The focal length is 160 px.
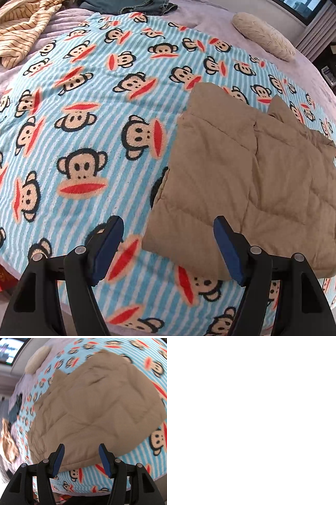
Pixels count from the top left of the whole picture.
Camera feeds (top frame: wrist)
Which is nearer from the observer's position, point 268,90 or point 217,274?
point 217,274

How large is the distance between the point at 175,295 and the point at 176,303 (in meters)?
0.014

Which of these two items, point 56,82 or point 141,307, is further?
point 56,82

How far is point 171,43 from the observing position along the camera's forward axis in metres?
0.330

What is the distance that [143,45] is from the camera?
307 mm

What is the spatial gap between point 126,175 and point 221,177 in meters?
0.127

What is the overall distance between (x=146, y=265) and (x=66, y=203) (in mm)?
137

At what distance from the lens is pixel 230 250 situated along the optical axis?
74 mm

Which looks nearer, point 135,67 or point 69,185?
point 69,185

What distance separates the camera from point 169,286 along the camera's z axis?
0.542 ft

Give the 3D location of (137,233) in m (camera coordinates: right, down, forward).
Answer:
(-0.039, 0.084, 0.190)

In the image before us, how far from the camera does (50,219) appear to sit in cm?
16.9

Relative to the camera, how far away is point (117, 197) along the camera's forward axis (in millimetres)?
203

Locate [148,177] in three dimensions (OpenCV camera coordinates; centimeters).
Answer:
(-2.7, 1.3, 22.0)

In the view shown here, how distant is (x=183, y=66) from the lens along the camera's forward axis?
0.311m

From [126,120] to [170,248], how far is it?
198 millimetres

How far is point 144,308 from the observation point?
0.148m
